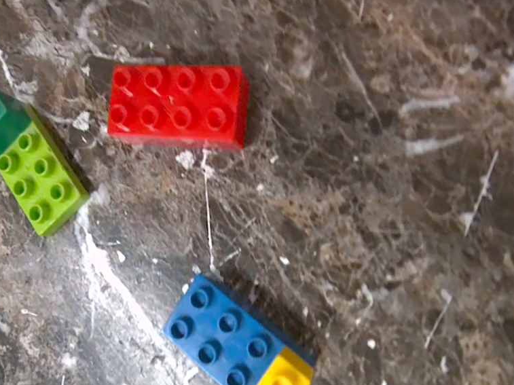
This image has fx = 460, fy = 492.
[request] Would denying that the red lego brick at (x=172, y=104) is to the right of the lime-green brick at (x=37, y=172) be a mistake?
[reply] yes
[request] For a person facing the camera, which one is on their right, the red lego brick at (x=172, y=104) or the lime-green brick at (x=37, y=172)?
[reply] the lime-green brick
